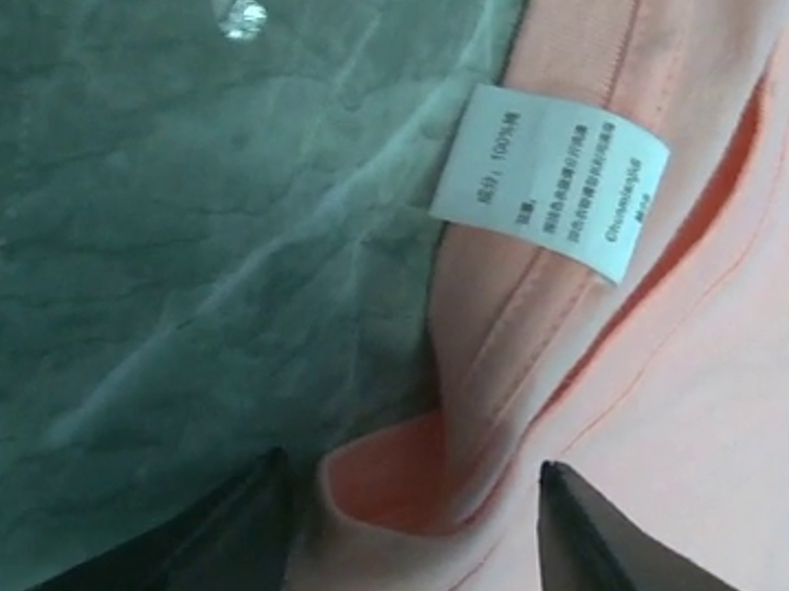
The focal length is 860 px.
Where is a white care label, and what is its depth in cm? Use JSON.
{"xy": [552, 181], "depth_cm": 13.5}
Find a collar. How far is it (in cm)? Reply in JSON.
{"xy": [385, 480], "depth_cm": 15.4}
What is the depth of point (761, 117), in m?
0.174
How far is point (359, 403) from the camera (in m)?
0.157
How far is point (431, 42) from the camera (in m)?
0.134
